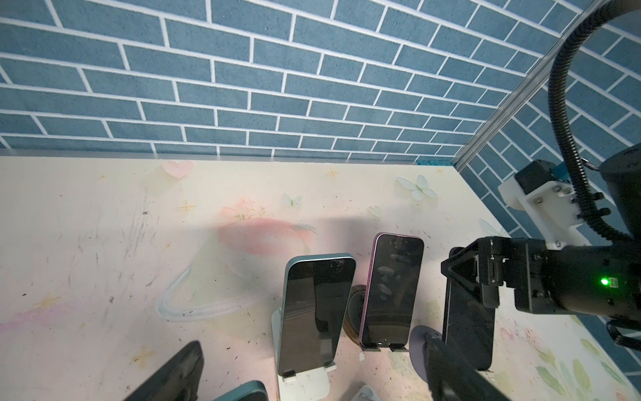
Q: Is the white stand seen at x=305, y=382 positioned less than 10 cm from the arm's fingertips? Reply YES or NO.
A: NO
Q: How far does the arm still need to advance before the fingertips are even with the teal phone seen at x=314, y=312 in cm?
A: 9.9 cm
Q: What is the lateral distance, with direction, from the gripper tips to the purple phone seen at x=392, y=289 in cm?
A: 10.4 cm right
Q: How far in front of the end effector tip, along its axis, is the dark phone seen at x=468, y=333 in cm?
A: 13.2 cm
Q: Is the dark phone seen at x=468, y=333 positioned to the left or right of the gripper in this frame?
A: Right
Q: How far in front of the tool tip does the purple phone seen at x=392, y=289 sit along the gripper's axis, ignoring sideways offset in cm?
A: 15.9 cm
